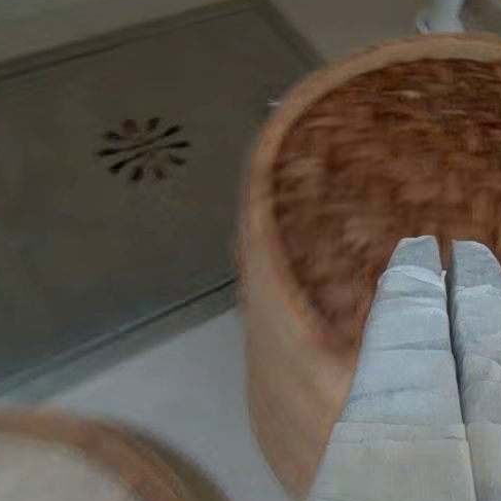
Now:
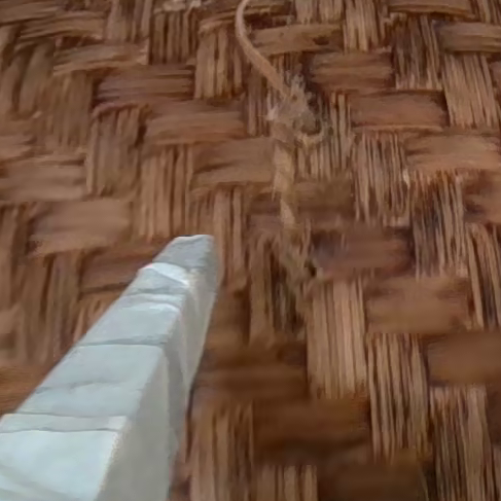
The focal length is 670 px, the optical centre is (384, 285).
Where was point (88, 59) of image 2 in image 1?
[415, 125]
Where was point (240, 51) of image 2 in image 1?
[484, 137]
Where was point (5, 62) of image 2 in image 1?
[372, 119]
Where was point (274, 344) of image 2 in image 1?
out of view
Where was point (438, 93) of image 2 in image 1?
out of view
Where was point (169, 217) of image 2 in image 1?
[461, 195]
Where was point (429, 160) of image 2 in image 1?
out of view
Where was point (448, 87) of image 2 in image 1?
out of view
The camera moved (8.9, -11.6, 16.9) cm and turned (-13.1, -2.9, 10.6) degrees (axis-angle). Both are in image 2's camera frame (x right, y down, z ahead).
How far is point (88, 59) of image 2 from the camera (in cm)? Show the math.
Same point in image 1: (415, 125)
Lens distortion: small
With the camera's turn undone = (415, 125) rotated by (13.1, 2.9, -10.6) degrees = (405, -56)
Shift in x = 405 - 88 = 317 px
Pixels from centre = 405 - 384 = 21 px
Depth = (focal length × move right - pixels from centre × move ahead) / shift = (670 × 8.9 - 21 × 16.9) / 317 = (5963 - 354.9) / 317 = 5608.1 / 317 = 17.7 cm
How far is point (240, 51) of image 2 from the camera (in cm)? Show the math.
Same point in image 1: (484, 137)
Lens distortion: small
With the camera's turn undone = (484, 137) rotated by (13.1, 2.9, -10.6) degrees = (482, -58)
Shift in x = 482 - 240 = 242 px
Pixels from centre = 482 - 384 = 98 px
Depth = (focal length × move right - pixels from centre × move ahead) / shift = (670 × 8.9 - 98 × 16.9) / 242 = (5963 - 1656.2) / 242 = 4306.8 / 242 = 17.8 cm
